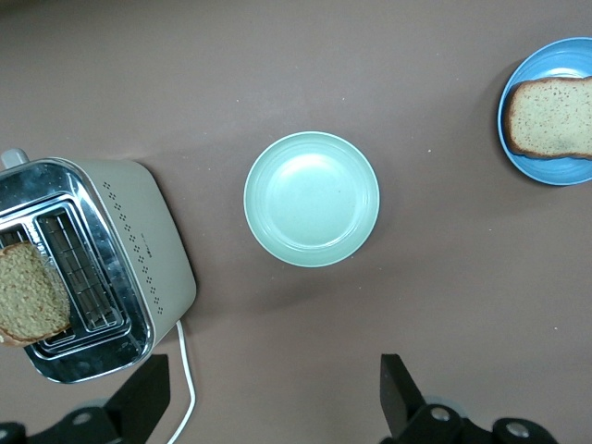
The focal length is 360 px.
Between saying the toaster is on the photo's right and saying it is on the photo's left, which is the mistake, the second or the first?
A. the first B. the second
A
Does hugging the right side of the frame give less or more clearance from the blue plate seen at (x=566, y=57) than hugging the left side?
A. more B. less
B
